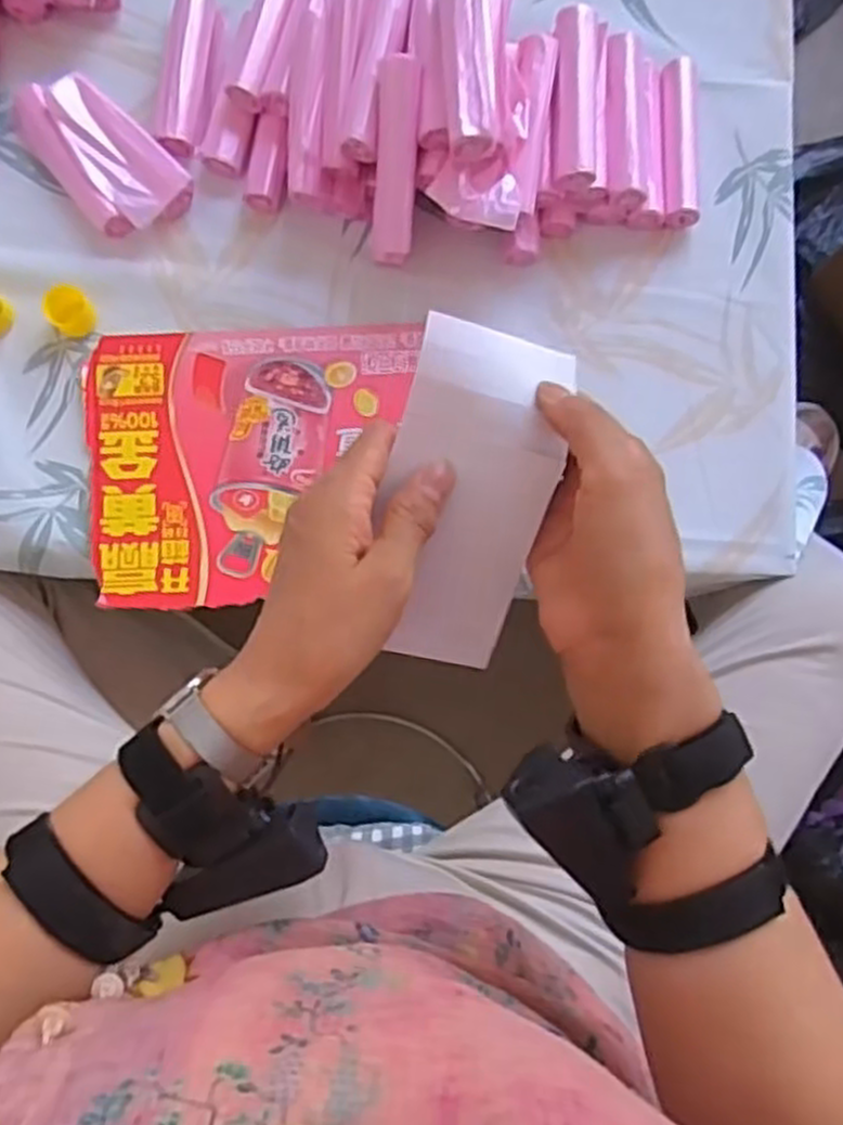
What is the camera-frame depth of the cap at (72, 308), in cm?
61.4
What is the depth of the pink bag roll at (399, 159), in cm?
58.5
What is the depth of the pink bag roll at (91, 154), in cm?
62.5
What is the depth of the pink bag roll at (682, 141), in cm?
64.9
